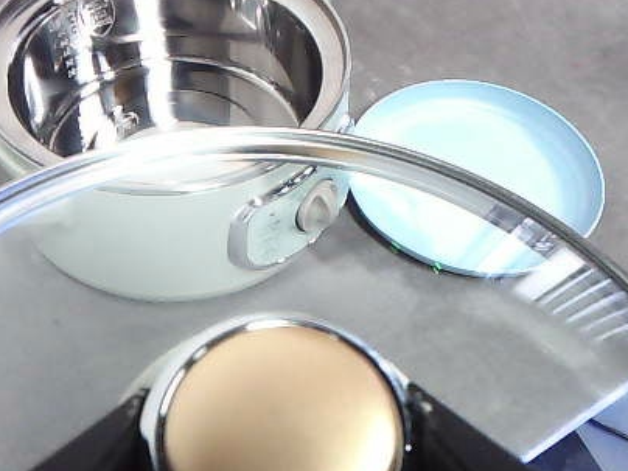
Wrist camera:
the surface at x=191, y=286 depth estimate (m):
0.455
pixel of the knob:
x=283, y=431
straight-line distance the lid at pixel x=235, y=205 to the surface at x=247, y=289 (m):
0.117
the surface at x=117, y=41 camera depth (m):
0.530
